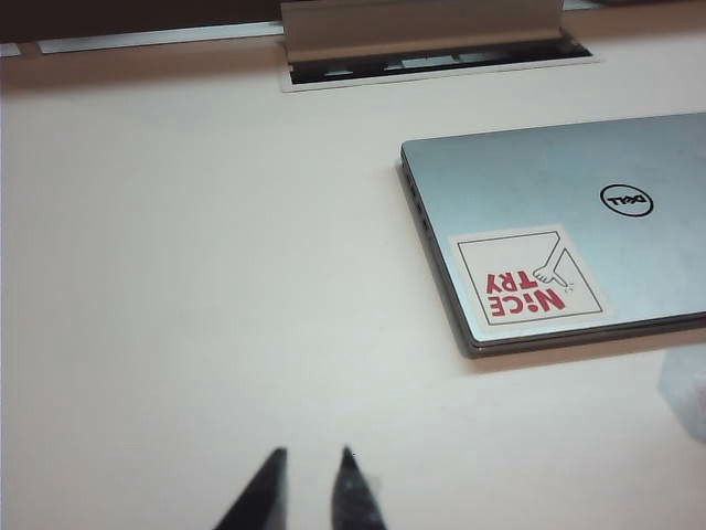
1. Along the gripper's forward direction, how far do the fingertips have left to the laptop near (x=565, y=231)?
Around 28.1 cm.
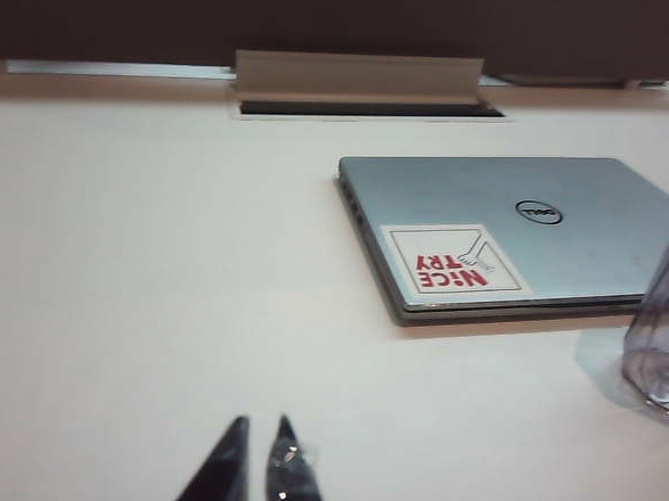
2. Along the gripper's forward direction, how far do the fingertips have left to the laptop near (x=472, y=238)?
Around 30.0 cm.
